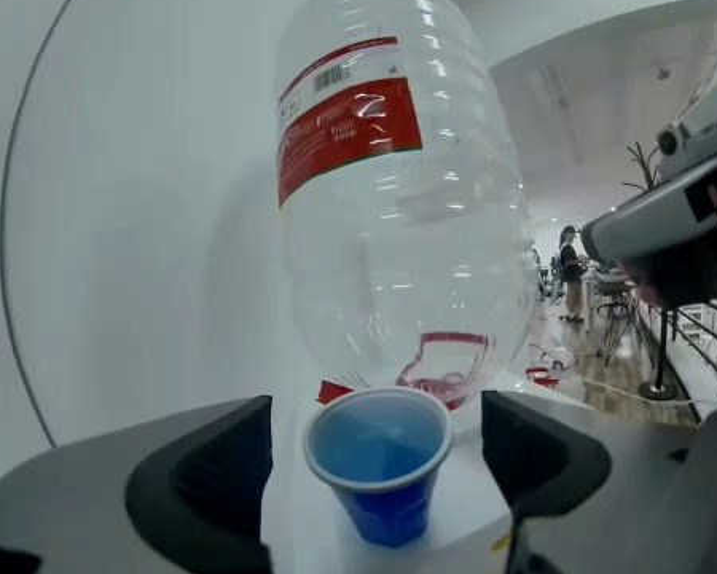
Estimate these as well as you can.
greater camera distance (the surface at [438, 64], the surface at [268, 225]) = surface at [268, 225]
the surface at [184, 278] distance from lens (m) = 0.24
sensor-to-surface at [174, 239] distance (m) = 0.23
